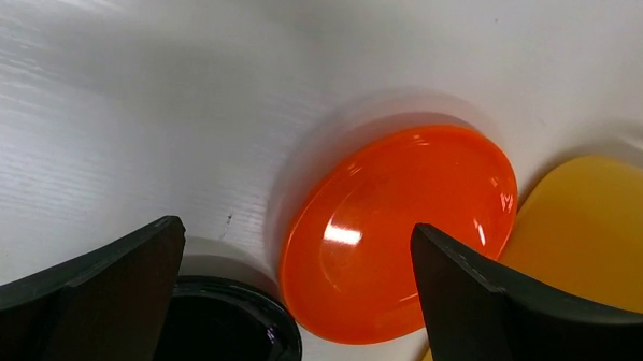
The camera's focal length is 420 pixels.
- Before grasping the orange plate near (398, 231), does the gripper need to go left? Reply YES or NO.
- NO.
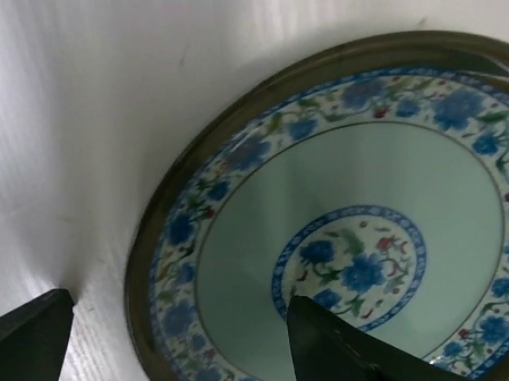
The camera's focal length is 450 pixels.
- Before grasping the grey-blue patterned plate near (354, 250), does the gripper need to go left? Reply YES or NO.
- NO.
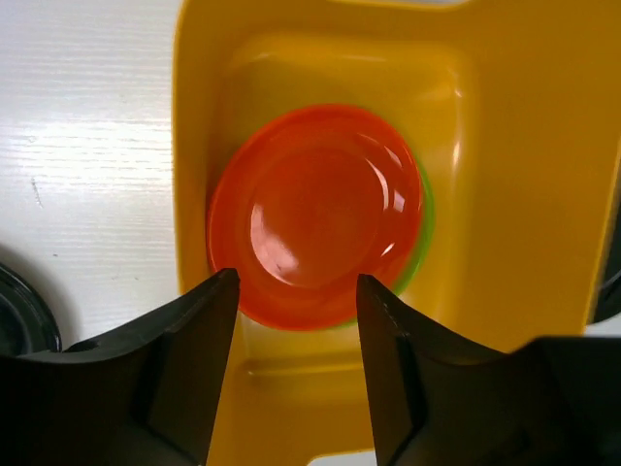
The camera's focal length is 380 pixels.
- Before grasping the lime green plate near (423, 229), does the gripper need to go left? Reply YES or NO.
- NO.
